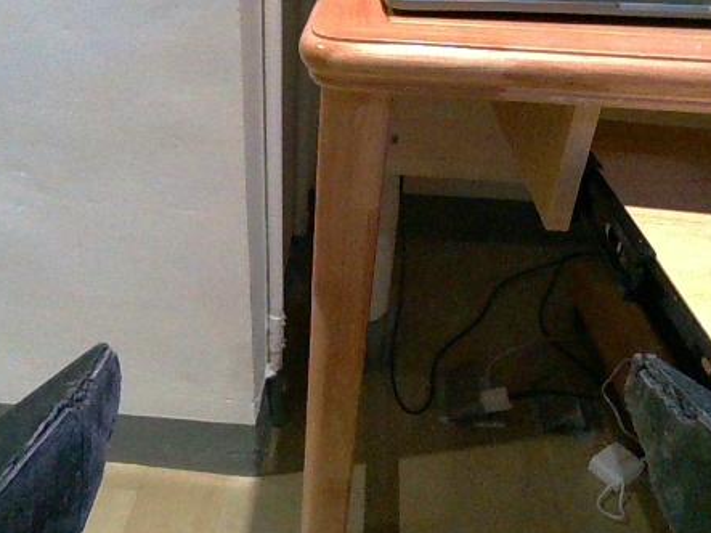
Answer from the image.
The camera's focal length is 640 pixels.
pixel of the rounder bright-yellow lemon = No rounder bright-yellow lemon in this image
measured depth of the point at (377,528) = 0.93 meters
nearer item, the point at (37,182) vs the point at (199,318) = The point at (37,182)
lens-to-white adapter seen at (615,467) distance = 1.04 meters
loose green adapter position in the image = Not found
